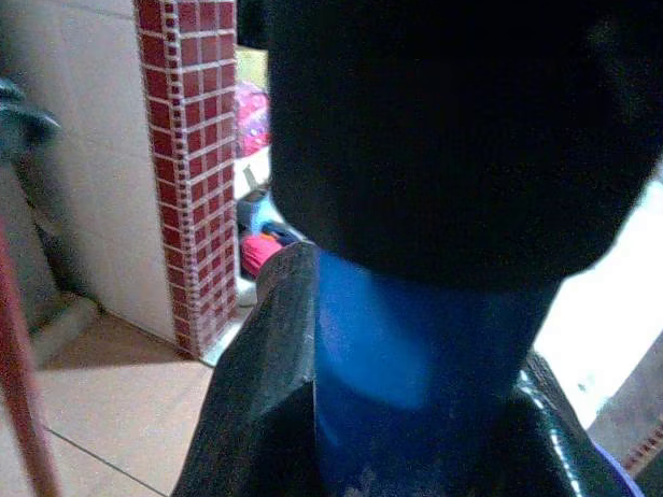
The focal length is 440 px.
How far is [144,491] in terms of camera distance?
0.858 metres

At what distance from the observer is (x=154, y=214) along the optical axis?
3.006 feet

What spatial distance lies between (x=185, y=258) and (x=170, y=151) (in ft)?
0.774

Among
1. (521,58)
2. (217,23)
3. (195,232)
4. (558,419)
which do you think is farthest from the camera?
(195,232)

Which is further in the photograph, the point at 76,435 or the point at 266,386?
the point at 76,435

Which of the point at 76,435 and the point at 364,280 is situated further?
the point at 76,435

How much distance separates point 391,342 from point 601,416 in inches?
41.59

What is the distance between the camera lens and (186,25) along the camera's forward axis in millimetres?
700

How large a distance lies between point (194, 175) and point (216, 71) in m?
0.198

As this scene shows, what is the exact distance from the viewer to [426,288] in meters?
0.049

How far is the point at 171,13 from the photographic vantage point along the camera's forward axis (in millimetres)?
670

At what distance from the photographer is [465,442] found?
5.6cm

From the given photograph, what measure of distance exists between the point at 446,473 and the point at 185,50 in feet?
2.591

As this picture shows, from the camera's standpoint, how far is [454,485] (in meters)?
0.060

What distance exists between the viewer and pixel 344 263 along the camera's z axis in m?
0.051

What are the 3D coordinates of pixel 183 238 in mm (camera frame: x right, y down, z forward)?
(-301, -21, 897)

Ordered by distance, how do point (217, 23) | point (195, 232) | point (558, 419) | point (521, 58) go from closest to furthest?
1. point (521, 58)
2. point (558, 419)
3. point (217, 23)
4. point (195, 232)

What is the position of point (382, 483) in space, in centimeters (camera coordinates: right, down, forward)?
(0.7, 3.1, 5.8)

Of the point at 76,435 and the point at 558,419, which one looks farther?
the point at 76,435

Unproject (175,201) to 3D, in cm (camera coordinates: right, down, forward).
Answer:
(-30.1, -9.1, 85.2)

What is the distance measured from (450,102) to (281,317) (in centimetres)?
4.0

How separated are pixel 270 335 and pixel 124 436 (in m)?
1.036

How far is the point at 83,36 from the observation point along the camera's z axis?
0.775m
